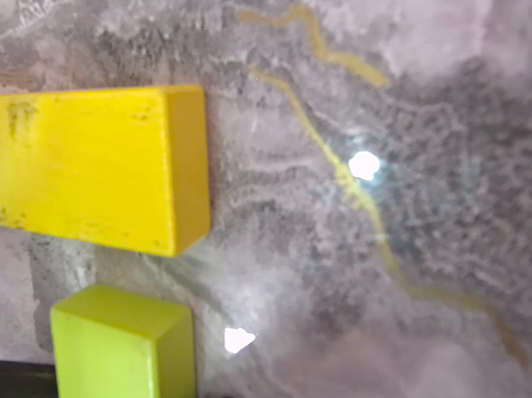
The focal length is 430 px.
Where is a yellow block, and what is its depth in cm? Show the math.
Position in the image: (80, 165)
Edges: (50, 93), (57, 235)
Size in pixels = sqrt((57 - 50)^2 + (235 - 93)^2) = 142 px
Physical size: about 2.8 cm
Distance from the camera = focal length * physical size / size in pixels = 430 * 2.8 / 142 = 8.5 cm
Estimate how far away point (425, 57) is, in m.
0.066
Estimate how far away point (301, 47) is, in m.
0.075
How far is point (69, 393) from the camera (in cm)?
10.0
